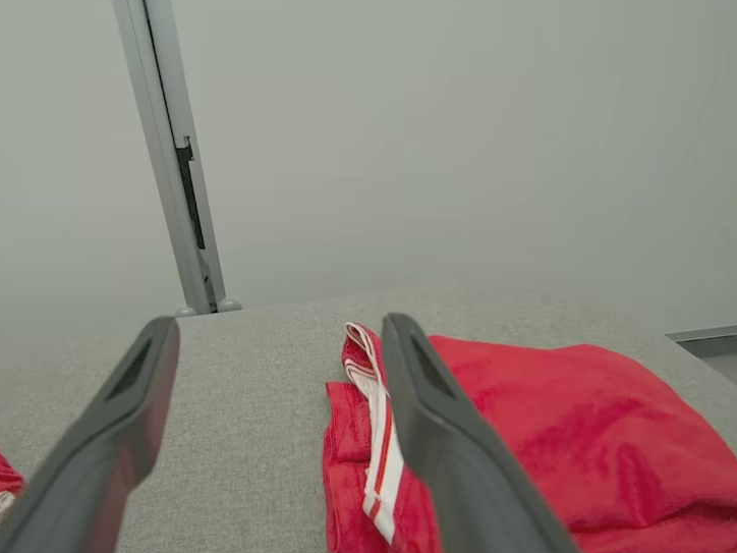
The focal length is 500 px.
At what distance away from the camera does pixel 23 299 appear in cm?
69.4

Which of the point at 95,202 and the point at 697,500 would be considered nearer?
the point at 697,500

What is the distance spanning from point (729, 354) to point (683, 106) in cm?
50.9

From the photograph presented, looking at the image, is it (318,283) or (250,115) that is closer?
(250,115)

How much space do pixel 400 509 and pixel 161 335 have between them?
0.182 meters

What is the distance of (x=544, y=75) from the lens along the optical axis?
73.8cm

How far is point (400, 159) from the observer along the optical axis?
2.456ft

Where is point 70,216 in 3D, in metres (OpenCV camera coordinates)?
(-0.430, -0.089, 0.664)

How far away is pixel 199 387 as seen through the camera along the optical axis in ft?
1.166

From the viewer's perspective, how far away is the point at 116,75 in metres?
0.611

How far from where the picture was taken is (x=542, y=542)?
66 millimetres

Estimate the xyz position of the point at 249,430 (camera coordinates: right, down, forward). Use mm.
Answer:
(-76, 100, 314)

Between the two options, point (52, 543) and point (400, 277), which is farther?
point (400, 277)

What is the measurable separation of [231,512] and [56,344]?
0.290 meters

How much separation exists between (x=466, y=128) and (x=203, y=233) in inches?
16.22

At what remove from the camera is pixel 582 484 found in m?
0.259

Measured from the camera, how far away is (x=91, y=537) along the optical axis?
58 millimetres

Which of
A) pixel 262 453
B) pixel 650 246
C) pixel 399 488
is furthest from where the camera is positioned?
pixel 650 246

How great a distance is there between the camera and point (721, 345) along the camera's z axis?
1031 mm

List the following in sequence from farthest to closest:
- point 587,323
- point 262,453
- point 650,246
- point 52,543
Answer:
point 650,246, point 587,323, point 262,453, point 52,543

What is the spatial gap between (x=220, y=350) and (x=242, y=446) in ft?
0.410

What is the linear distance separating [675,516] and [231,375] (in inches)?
10.84

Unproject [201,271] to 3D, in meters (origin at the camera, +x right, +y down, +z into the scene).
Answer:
(-0.263, -0.008, 0.758)
